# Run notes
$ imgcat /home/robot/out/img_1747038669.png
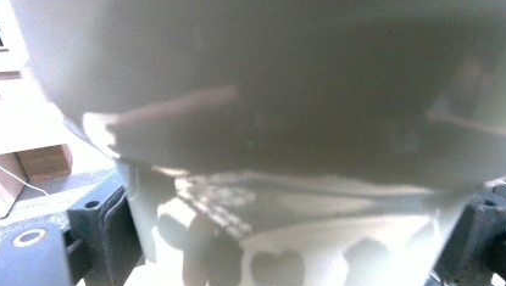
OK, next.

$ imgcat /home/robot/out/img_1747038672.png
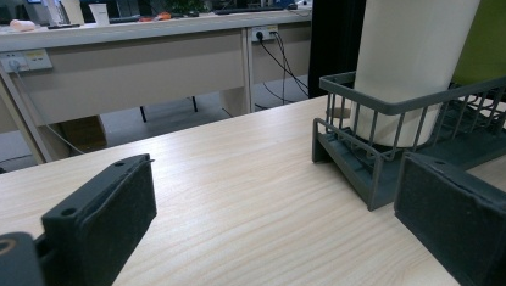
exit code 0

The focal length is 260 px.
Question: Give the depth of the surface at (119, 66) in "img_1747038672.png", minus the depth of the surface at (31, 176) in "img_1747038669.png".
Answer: -0.21 m

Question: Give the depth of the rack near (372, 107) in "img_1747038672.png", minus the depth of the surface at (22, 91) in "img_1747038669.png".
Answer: -0.91 m

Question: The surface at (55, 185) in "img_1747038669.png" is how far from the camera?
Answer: Roughly 1.55 m

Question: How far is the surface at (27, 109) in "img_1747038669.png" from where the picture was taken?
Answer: Roughly 1.15 m

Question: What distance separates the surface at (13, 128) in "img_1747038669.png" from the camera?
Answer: Roughly 1.17 m

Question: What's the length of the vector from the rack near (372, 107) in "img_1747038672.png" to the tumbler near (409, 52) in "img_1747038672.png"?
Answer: Roughly 0.05 m

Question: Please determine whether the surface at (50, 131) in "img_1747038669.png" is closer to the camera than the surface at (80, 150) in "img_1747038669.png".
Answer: Yes

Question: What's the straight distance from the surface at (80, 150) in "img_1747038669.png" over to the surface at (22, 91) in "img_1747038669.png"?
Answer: Roughly 0.91 m

